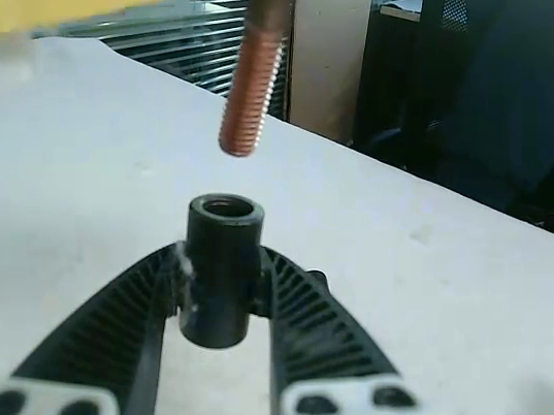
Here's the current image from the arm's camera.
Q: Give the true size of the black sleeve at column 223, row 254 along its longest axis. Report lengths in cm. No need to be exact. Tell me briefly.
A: It's 4 centimeters long.
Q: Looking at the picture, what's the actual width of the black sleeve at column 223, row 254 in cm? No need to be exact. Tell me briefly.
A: I'd estimate 2 centimeters.
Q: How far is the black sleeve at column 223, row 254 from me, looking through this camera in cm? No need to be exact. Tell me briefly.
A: About 12 centimeters from the camera.
